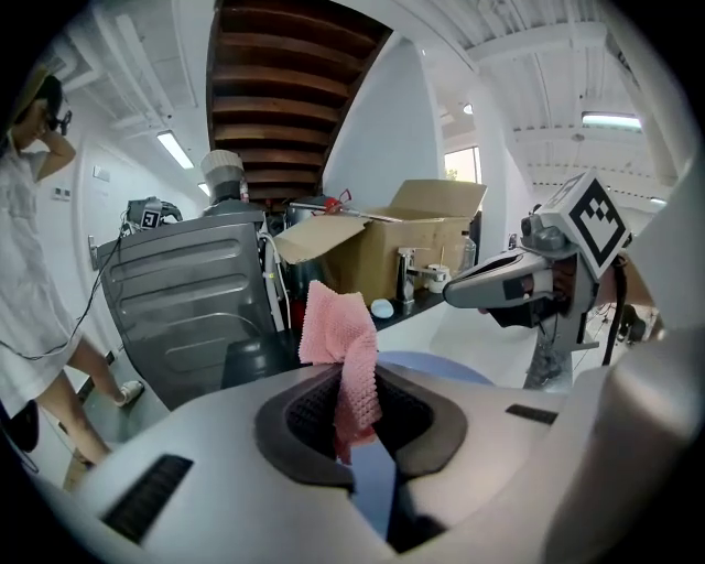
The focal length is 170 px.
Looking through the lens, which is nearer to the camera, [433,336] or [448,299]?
[448,299]

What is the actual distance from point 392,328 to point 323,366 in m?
0.326

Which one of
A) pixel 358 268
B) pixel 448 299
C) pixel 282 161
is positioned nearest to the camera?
pixel 448 299

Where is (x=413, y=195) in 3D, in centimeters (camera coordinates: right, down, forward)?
(36.8, -54.4, 94.0)

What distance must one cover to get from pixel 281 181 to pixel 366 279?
6.066 feet

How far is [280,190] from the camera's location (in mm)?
1838

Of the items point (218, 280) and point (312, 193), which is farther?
point (312, 193)

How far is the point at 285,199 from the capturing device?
6.332ft

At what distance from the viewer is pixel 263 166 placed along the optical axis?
1474 mm

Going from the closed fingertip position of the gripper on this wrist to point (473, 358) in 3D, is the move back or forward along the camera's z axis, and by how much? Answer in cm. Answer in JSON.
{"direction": "forward", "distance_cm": 16.2}

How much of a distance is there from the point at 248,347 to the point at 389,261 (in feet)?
1.411

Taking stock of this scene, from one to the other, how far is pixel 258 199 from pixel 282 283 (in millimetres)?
1869

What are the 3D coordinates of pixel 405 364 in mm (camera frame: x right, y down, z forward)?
(78, 124, 233)

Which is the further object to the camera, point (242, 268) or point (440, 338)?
point (242, 268)

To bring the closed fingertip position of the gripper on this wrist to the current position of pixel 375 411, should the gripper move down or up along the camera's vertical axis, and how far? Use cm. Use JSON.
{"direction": "down", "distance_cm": 2.4}

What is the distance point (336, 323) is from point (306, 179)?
222.4 cm

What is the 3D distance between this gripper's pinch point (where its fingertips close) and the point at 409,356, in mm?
160

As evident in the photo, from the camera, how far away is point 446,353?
0.302 meters

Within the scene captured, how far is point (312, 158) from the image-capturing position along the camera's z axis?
5.236 feet

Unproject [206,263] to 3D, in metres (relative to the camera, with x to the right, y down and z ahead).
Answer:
(-0.379, -0.048, 0.343)

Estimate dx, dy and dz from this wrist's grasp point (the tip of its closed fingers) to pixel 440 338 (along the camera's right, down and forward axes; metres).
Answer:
(0.186, 0.075, 0.235)

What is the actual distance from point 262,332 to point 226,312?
12.3 centimetres

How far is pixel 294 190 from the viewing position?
1936 mm

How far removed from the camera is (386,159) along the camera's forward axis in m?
1.131

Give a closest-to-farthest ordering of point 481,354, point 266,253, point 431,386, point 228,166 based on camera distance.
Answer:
1. point 431,386
2. point 481,354
3. point 266,253
4. point 228,166

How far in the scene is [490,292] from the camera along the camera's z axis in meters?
0.127

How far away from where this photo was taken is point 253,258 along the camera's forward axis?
408 millimetres
